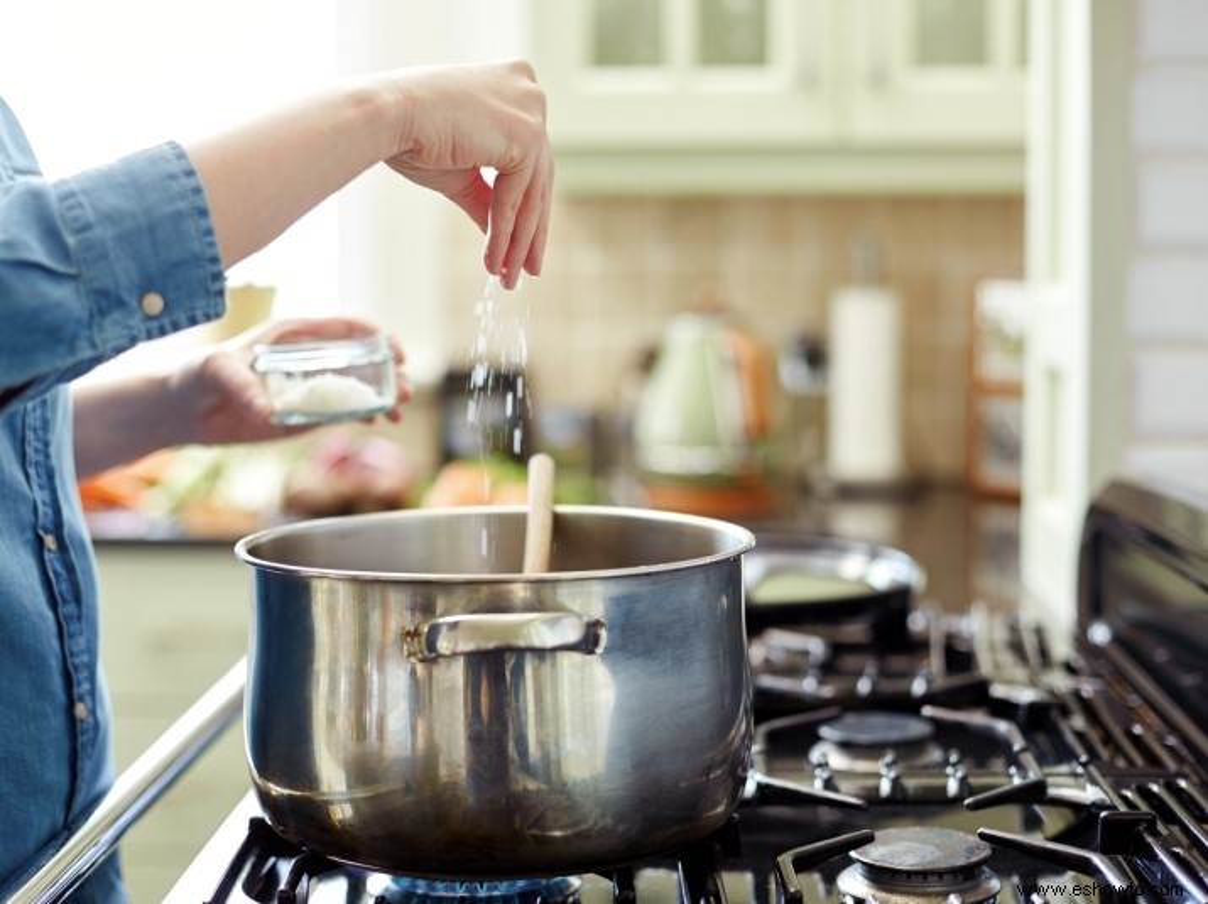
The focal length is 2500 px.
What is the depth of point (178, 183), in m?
1.247
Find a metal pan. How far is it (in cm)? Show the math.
Position in the image: (832, 587)
Endpoints: (744, 575), (916, 597)
Size in the image = √((916 - 744)² + (597 - 575)²) = 173 px
Real size ≈ 13.5 cm
Distance = focal length · real size / size in the image = 2500 · 13.5 / 173 = 195.1 cm
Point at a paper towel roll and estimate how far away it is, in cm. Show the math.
Position in the image: (865, 387)
Endpoints: (865, 286), (865, 484)
Size in the image = 484 - 286 = 198 px
Real size ≈ 25.7 cm
Distance = focal length · real size / size in the image = 2500 · 25.7 / 198 = 324.5 cm
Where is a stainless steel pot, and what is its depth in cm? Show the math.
Position in the image: (495, 690)
Endpoints: (247, 690), (749, 685)
Size in the image = √((749 - 247)² + (690 - 685)²) = 502 px
Real size ≈ 25.9 cm
Distance = focal length · real size / size in the image = 2500 · 25.9 / 502 = 129.0 cm
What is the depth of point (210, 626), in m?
2.871
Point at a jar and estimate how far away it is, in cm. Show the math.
Position in the image: (328, 379)
Endpoints: (262, 381), (394, 375)
Size in the image = √((394 - 262)² + (381 - 375)²) = 132 px
Real size ≈ 8.3 cm
Distance = focal length · real size / size in the image = 2500 · 8.3 / 132 = 157.2 cm
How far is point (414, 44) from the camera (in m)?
3.485
